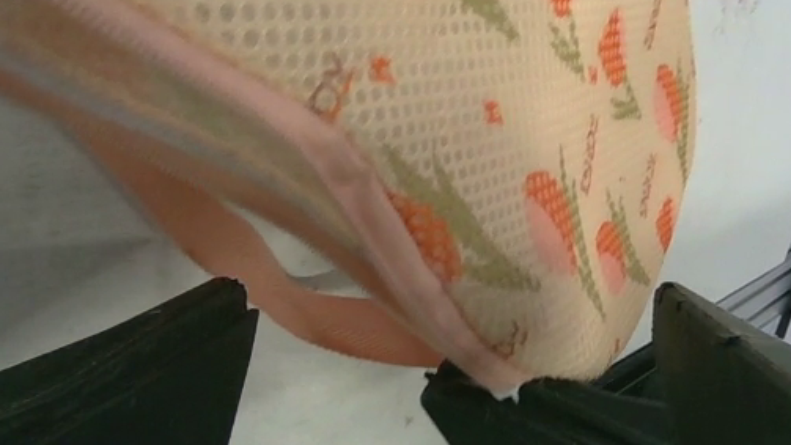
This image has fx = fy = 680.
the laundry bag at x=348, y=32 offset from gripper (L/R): 0.6 inches to the left
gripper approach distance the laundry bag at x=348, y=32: 0.4 inches
